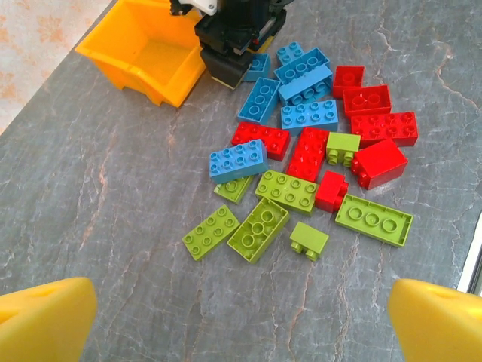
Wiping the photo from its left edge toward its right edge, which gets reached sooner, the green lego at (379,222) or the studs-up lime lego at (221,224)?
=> the studs-up lime lego
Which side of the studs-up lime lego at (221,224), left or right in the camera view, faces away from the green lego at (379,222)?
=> left
